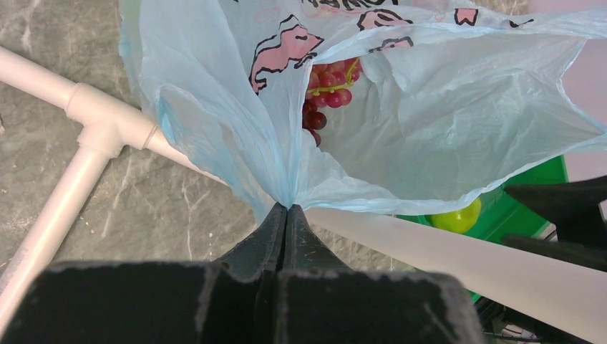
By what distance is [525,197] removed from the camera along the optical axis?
377 millimetres

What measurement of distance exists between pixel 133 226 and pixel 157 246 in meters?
0.031

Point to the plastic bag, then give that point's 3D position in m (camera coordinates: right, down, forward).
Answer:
[444, 122], at (0.136, -0.049, 0.293)

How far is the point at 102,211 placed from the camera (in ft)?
0.966

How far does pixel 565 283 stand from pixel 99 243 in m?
0.346

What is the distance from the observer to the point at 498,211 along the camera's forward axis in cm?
58.4

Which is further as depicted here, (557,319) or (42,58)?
(42,58)

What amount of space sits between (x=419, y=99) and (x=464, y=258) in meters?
0.197

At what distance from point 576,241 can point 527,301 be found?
1.060 feet

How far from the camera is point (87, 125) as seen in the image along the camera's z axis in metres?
0.263

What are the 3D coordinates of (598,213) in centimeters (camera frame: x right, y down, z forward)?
(32.9, 4.4, 33.9)

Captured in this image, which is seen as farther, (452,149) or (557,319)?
(452,149)

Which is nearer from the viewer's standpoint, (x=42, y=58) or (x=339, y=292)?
(x=339, y=292)

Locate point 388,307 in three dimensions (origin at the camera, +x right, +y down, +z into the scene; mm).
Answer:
(9, 14, 31)

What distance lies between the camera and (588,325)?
10.6cm

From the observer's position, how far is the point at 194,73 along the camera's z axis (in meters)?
0.186

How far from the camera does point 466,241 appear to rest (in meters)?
0.154

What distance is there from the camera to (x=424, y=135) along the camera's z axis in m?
0.304
